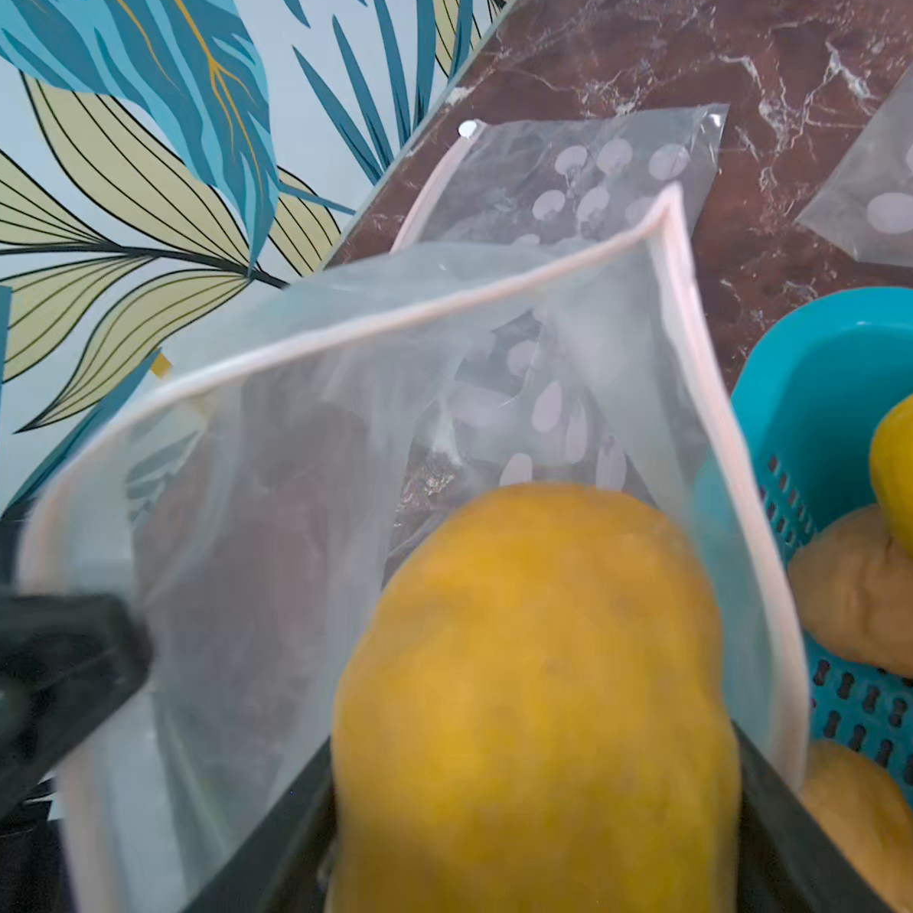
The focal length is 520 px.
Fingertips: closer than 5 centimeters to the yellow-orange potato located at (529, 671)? yes
